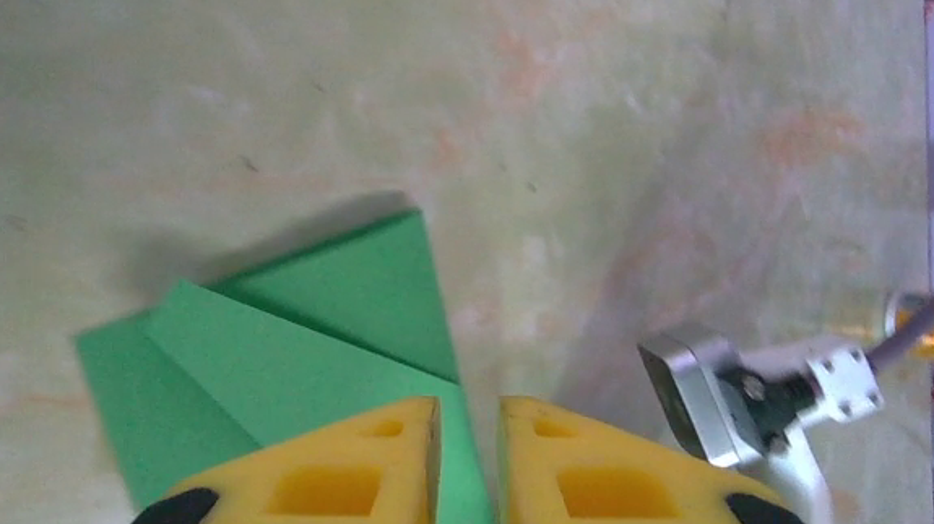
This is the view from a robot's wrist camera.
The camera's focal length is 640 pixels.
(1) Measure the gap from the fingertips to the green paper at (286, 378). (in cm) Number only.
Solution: 8.5
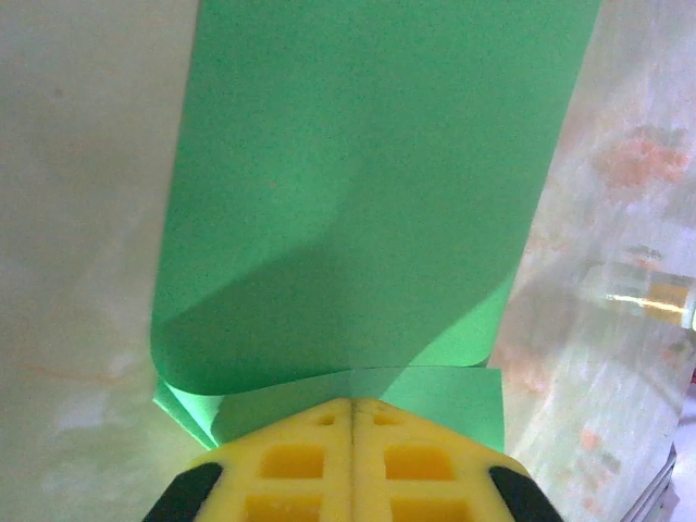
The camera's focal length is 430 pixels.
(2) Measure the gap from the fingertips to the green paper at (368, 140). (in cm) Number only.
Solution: 5.4
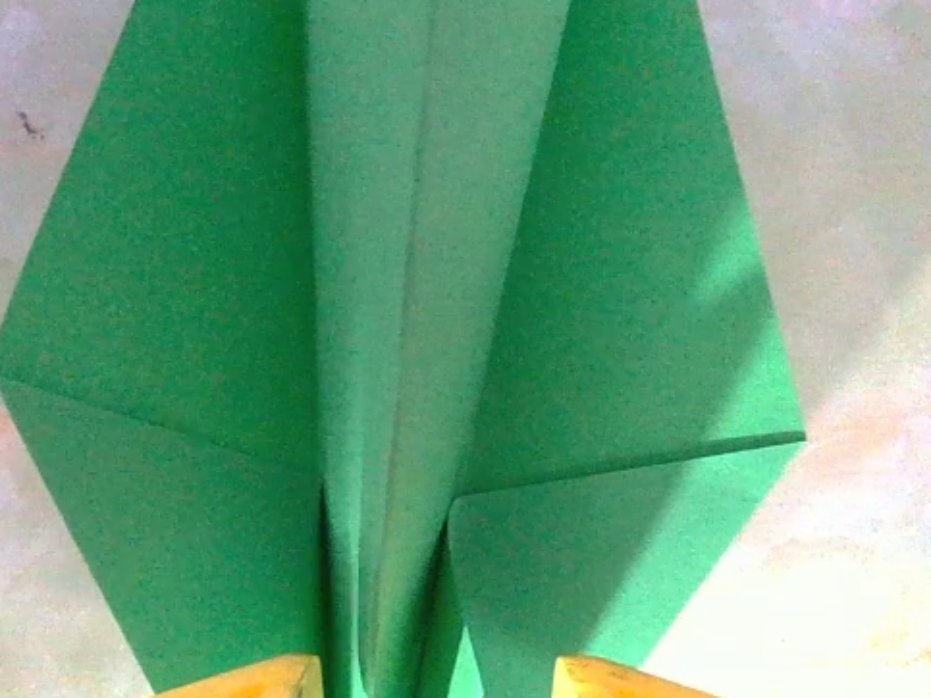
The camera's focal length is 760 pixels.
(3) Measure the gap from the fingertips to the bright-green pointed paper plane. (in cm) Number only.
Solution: 3.6
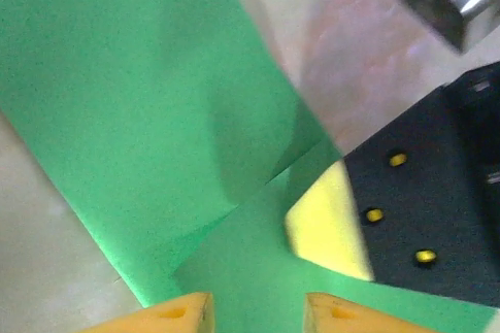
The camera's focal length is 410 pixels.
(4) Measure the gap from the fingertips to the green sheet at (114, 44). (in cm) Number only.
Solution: 9.9
